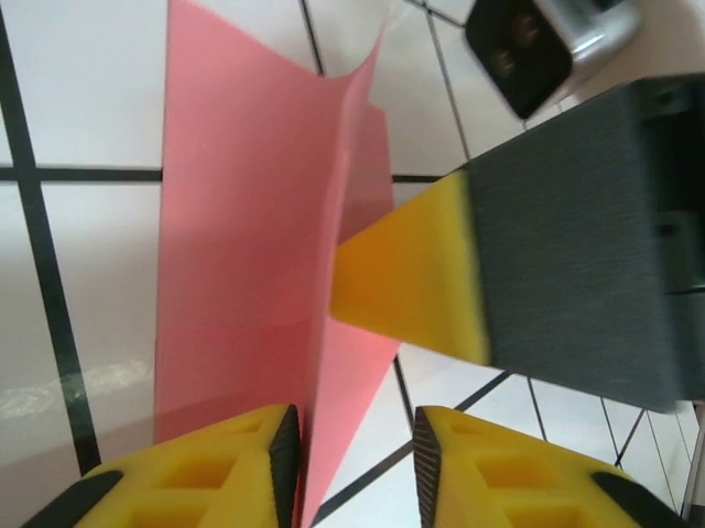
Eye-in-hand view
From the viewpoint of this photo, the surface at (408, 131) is 7.9 inches away.
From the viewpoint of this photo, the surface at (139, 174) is 4.3 inches away.
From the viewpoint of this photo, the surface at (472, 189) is 3.1 inches away.
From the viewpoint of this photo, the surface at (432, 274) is 3.2 inches away.
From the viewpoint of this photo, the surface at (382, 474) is 5.6 inches away.
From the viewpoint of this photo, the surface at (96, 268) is 3.8 inches away.
